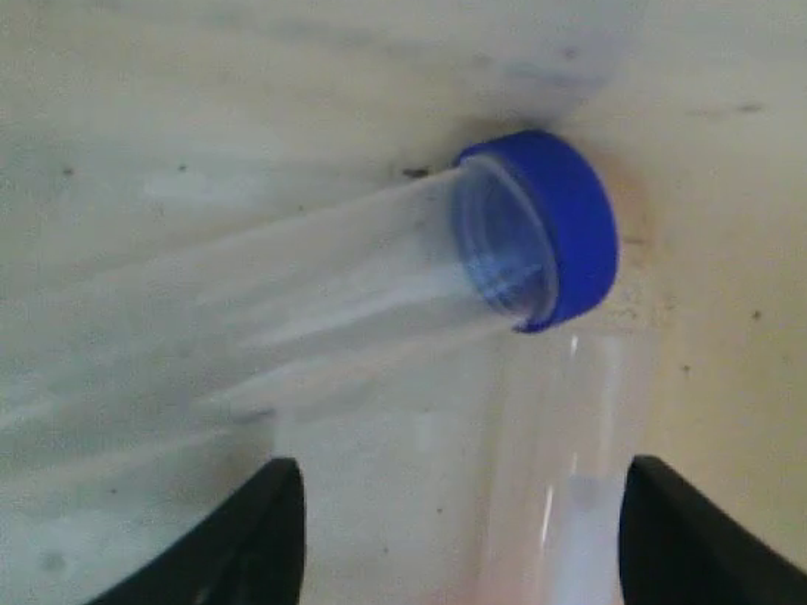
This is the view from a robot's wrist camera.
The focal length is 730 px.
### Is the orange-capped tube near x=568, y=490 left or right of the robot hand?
Right, I think.

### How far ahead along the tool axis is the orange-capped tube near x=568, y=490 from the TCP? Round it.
Roughly 0.04 m.

